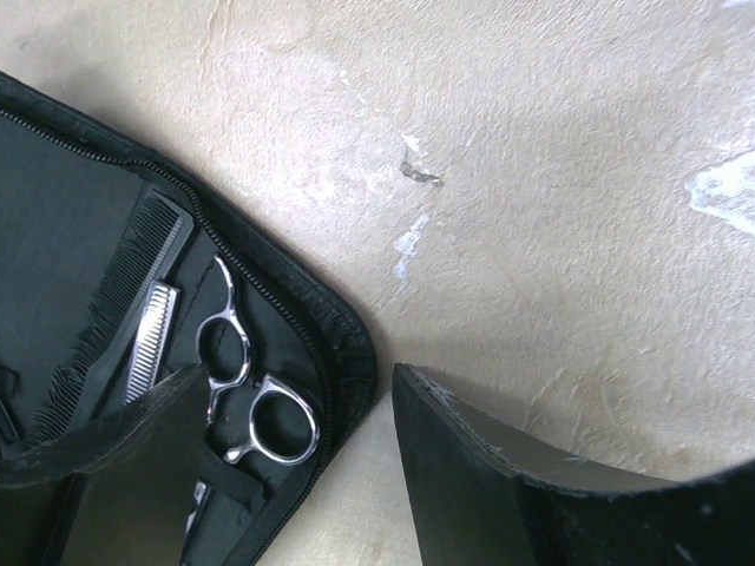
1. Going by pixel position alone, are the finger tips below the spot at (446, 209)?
Yes.
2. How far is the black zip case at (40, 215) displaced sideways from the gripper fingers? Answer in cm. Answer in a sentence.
The lateral offset of the black zip case at (40, 215) from the gripper fingertips is 10cm left.
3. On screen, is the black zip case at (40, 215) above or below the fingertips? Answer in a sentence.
In the image, the black zip case at (40, 215) is above the fingertips.
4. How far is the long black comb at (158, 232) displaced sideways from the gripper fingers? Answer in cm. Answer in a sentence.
The lateral offset of the long black comb at (158, 232) from the gripper fingertips is 5cm left.
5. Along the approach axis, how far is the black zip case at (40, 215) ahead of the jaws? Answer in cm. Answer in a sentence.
The along-axis distance from the fingertips to the black zip case at (40, 215) works out to 7cm.
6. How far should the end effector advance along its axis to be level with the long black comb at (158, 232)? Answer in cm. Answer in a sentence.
Counting only the direction the gripper points, the long black comb at (158, 232) is ahead of the jaw tips by 5cm.
